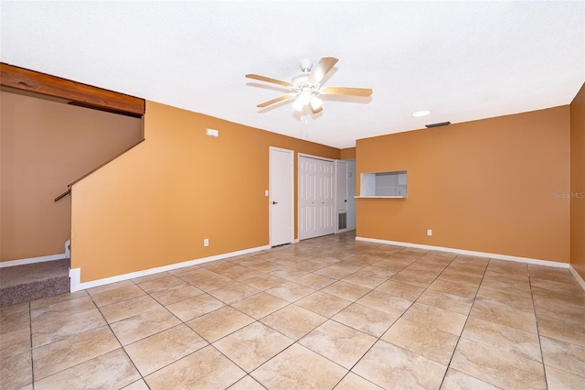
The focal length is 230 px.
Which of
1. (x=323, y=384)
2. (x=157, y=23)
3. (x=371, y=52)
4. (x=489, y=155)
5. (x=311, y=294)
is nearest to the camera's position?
(x=323, y=384)

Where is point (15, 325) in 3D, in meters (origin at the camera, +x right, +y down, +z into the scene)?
(-2.50, 1.18, 2.11)

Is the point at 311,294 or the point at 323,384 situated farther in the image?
the point at 311,294

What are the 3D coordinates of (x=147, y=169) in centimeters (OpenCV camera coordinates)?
(-213, -37, 345)

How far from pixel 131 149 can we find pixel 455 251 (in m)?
5.89

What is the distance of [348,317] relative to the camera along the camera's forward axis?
224 centimetres

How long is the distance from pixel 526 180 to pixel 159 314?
5.65 meters

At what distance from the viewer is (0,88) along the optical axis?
310 cm

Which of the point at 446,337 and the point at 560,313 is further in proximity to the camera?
the point at 560,313

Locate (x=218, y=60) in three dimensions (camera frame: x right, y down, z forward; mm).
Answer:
(-752, -1369, 2393)

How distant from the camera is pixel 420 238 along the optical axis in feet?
16.4

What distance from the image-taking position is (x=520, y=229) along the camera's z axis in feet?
13.0

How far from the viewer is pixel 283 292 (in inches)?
111

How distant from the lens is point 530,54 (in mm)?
2262

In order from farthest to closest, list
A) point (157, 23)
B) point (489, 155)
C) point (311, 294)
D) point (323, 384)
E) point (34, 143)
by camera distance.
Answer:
1. point (489, 155)
2. point (34, 143)
3. point (311, 294)
4. point (157, 23)
5. point (323, 384)

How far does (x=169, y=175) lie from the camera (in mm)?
3662

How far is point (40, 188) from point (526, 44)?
20.0 ft

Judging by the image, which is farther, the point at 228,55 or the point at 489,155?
the point at 489,155

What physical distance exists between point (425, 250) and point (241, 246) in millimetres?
3760

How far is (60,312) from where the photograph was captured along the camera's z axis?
236 cm

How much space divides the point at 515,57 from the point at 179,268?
4935 mm

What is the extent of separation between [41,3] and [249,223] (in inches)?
148

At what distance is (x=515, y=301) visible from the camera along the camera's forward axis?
8.34ft
